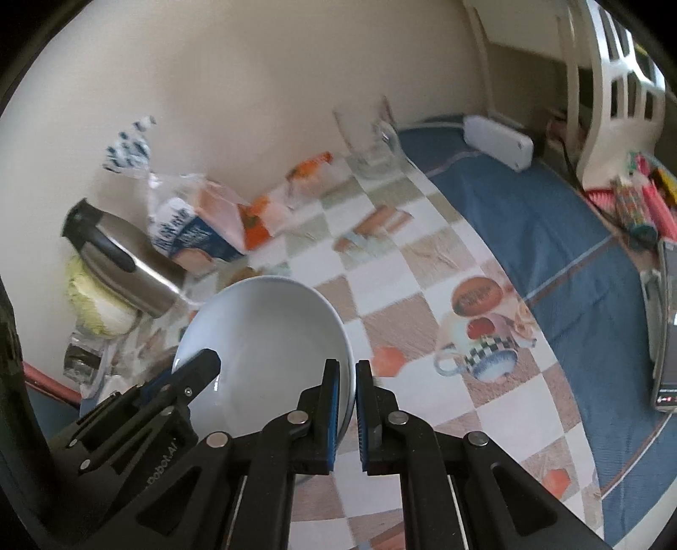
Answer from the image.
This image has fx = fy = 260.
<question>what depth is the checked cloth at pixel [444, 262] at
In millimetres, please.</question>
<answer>250 millimetres.</answer>
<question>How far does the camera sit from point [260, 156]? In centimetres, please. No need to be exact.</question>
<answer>It's 40 centimetres away.</answer>
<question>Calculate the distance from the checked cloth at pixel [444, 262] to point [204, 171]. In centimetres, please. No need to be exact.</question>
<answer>roughly 43 centimetres</answer>
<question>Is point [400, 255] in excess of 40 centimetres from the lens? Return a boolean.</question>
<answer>false</answer>
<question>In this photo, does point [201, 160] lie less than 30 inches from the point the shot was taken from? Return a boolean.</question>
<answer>true</answer>
